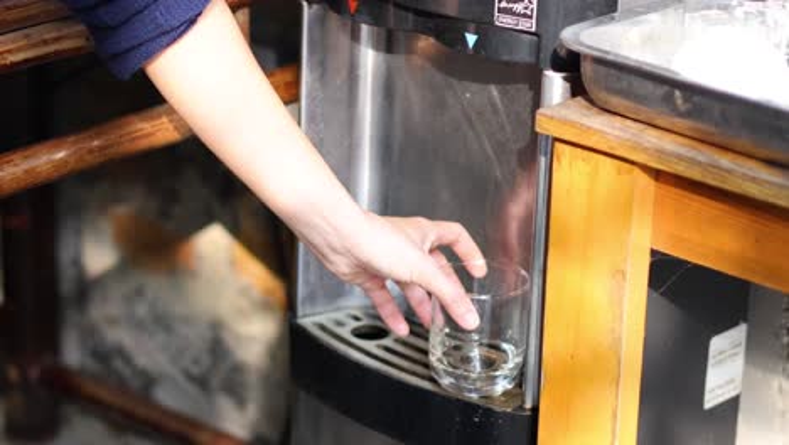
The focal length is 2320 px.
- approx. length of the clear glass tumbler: 0.11 m.
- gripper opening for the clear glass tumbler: 0.07 m.
